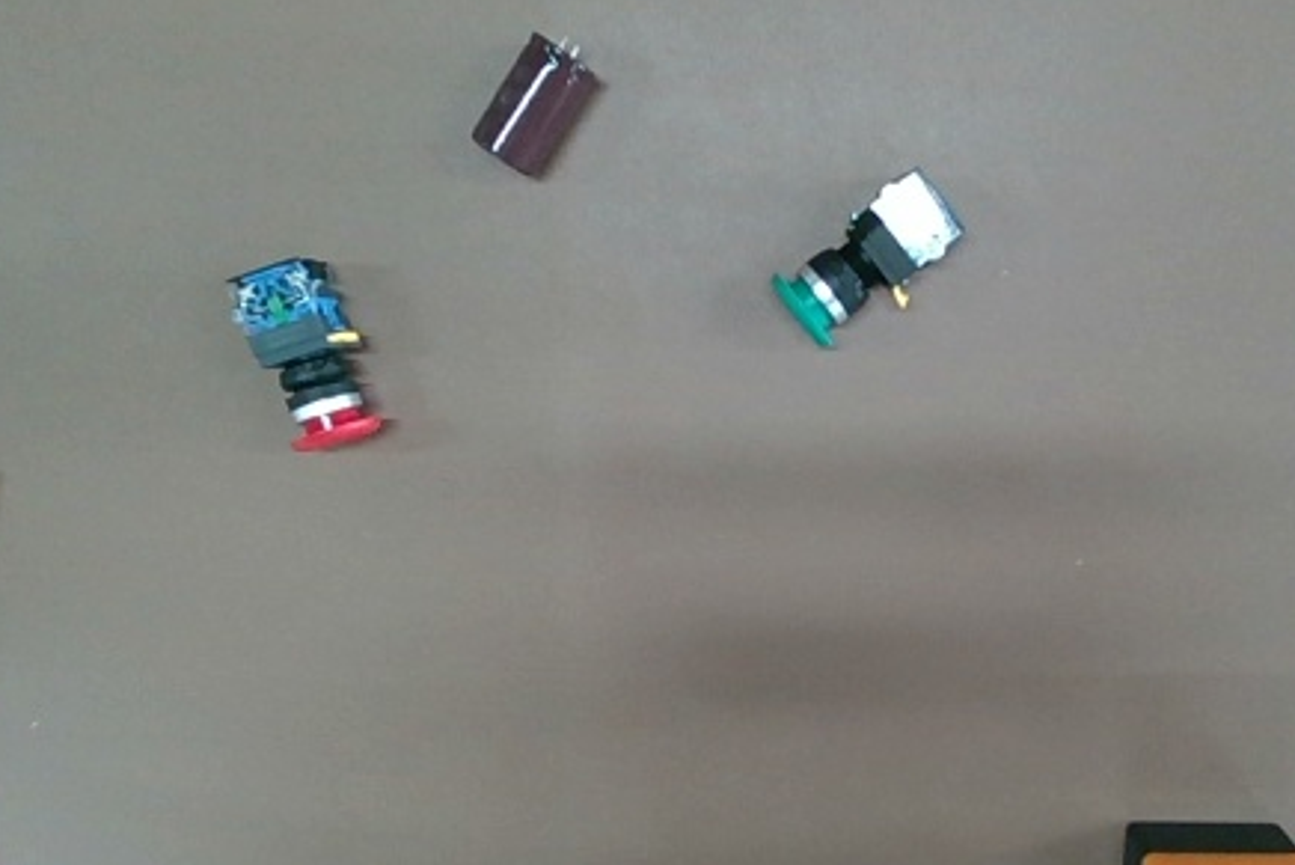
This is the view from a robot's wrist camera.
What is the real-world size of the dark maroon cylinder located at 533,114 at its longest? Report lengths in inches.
about 2.1 inches
